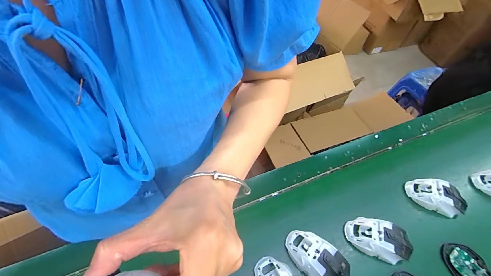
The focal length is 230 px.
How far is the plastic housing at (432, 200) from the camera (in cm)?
47.9
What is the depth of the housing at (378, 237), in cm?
42.1
